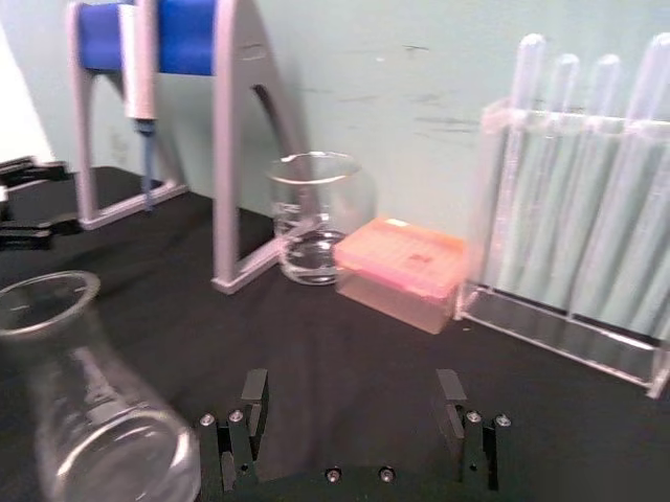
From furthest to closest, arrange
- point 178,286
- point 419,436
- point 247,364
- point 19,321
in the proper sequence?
point 178,286 > point 247,364 > point 419,436 > point 19,321

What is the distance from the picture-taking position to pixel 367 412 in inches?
11.59

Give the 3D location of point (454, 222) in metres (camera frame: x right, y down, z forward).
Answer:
(0.123, -0.029, 0.413)

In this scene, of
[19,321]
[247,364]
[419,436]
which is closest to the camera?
[19,321]

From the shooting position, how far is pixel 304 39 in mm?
425

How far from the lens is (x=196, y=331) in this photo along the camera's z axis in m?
0.38

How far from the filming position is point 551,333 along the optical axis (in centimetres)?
35.4

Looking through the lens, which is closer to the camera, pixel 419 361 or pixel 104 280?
pixel 419 361

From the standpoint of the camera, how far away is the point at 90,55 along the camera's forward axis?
487 millimetres

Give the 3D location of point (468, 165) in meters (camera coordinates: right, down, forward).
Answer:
(0.125, -0.079, 0.379)

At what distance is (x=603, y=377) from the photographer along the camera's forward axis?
1.021 feet

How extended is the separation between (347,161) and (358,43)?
0.365 ft

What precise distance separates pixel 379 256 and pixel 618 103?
8.39 inches

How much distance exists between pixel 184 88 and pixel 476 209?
0.45 metres

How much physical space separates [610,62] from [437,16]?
13.6 cm

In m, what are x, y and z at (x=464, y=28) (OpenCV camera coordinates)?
(0.106, -0.180, 0.329)

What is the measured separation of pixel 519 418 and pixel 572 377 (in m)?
0.06

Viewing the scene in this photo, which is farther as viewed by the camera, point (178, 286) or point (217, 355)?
point (178, 286)

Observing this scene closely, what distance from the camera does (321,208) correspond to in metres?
0.39

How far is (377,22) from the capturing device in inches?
14.57

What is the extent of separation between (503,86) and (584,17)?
0.07 metres

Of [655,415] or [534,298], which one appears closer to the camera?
[655,415]

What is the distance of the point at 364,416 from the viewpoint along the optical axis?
292 millimetres
